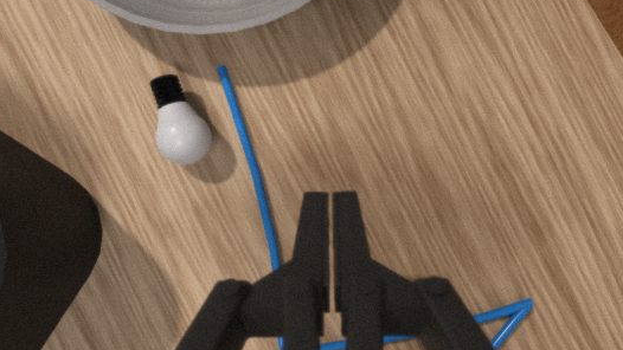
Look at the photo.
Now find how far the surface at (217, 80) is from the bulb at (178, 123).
about 3 cm
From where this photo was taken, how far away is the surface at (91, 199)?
about 18 cm
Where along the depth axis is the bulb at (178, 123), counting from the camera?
about 16 cm
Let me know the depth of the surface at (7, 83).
about 19 cm
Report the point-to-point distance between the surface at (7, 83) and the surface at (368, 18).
about 16 cm
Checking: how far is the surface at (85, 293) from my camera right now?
about 18 cm
